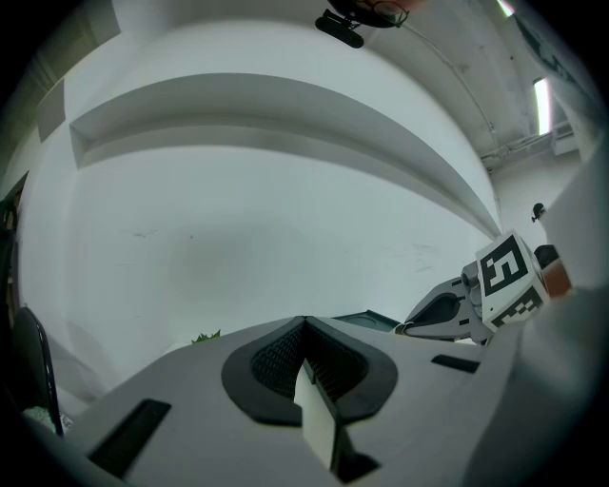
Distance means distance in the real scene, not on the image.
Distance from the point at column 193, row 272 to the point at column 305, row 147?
approx. 51.1 cm
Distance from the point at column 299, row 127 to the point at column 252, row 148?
approx. 20.0 cm
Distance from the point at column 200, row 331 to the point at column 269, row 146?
approx. 57.8 cm
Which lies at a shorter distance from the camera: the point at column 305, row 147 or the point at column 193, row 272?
the point at column 193, row 272
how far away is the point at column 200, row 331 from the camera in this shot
approx. 29.2 cm
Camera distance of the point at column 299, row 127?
approx. 44.1 cm
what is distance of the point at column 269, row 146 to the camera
approx. 40.2 cm
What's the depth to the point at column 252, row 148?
approx. 38.6 cm
